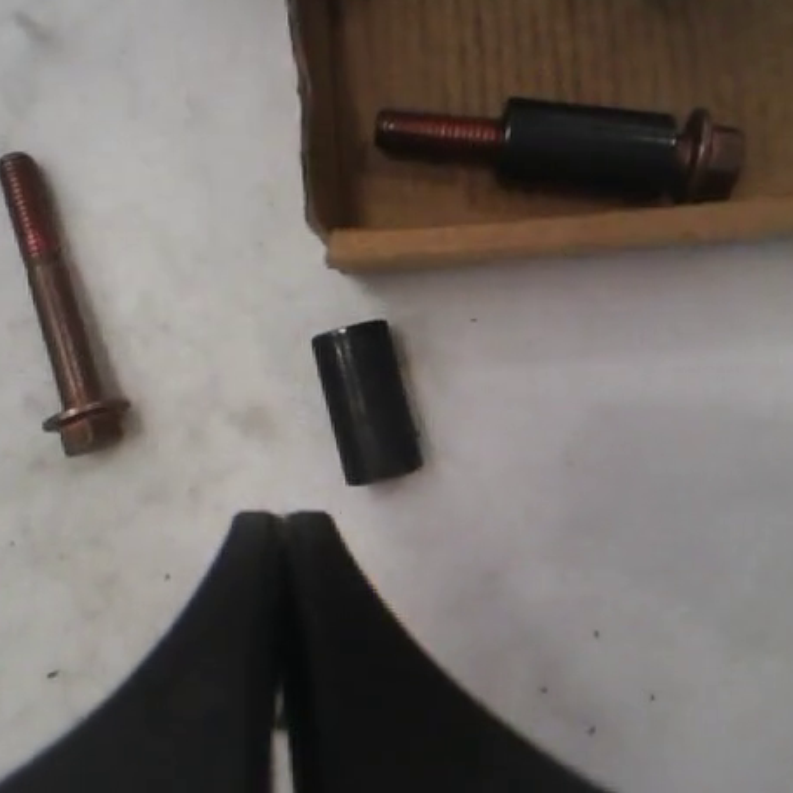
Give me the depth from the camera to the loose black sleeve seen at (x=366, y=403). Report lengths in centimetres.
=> 18.3 centimeters
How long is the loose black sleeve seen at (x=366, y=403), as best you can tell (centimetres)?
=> 3.4 centimeters
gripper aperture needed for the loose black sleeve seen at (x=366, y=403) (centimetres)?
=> 1.7 centimeters
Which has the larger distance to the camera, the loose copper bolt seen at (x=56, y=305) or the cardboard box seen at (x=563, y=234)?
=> the loose copper bolt
